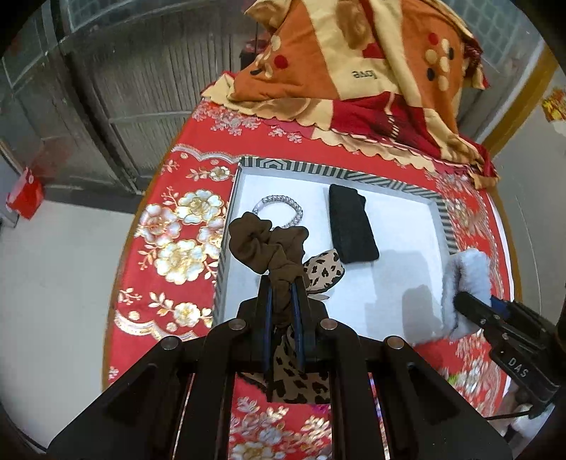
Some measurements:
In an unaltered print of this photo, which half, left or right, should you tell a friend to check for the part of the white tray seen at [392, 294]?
right
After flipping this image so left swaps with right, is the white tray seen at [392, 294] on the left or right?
left
